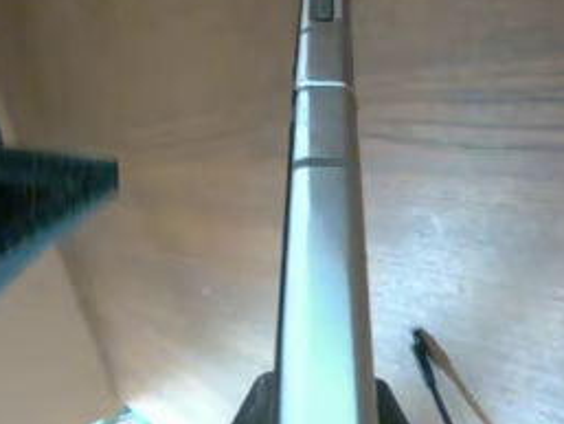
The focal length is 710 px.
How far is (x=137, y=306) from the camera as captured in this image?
83.4 centimetres

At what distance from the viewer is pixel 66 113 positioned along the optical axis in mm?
768

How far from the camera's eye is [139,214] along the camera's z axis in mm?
708

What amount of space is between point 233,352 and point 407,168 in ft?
1.12

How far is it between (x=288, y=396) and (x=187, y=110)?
0.47 m

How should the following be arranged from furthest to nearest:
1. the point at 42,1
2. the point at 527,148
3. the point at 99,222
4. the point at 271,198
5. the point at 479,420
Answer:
1. the point at 99,222
2. the point at 42,1
3. the point at 271,198
4. the point at 479,420
5. the point at 527,148

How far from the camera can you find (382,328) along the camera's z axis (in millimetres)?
431

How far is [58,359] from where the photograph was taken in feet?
3.47

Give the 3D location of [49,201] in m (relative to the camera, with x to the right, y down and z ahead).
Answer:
(-0.092, -0.005, 0.293)

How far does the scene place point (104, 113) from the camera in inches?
26.54

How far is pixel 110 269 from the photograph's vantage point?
0.86m

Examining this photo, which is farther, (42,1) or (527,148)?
(42,1)

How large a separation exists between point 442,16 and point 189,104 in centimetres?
26.7

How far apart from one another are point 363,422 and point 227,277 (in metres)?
0.53

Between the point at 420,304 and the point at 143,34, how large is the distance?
0.30 meters

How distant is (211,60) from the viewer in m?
0.47

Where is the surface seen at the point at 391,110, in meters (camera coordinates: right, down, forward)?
(0.054, -0.050, 0.345)

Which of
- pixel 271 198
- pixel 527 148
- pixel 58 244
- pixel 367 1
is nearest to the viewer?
pixel 527 148

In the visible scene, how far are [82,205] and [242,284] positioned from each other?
0.956ft

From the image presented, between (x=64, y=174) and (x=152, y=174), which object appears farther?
(x=152, y=174)

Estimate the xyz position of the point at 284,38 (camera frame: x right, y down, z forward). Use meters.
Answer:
(0.002, -0.097, 0.394)

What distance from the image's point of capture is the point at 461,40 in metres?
0.29
